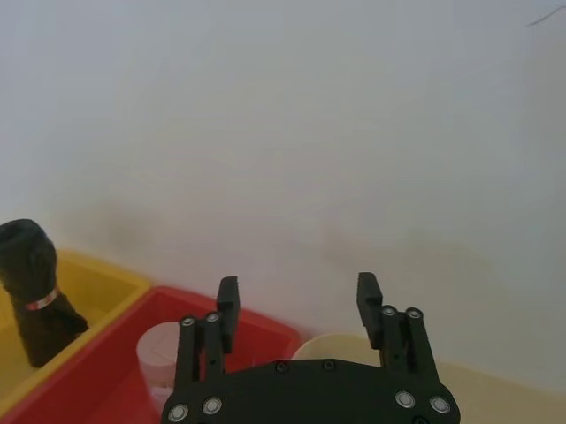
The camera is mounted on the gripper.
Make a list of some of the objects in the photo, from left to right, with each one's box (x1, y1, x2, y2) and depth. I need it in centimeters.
1. red plastic bin: [0, 287, 302, 424]; 33.0 cm
2. yellow plastic bin: [0, 252, 150, 418]; 41.6 cm
3. black umbrella: [0, 219, 88, 367]; 33.8 cm
4. yellow plastic bin: [293, 334, 380, 367]; 33.0 cm

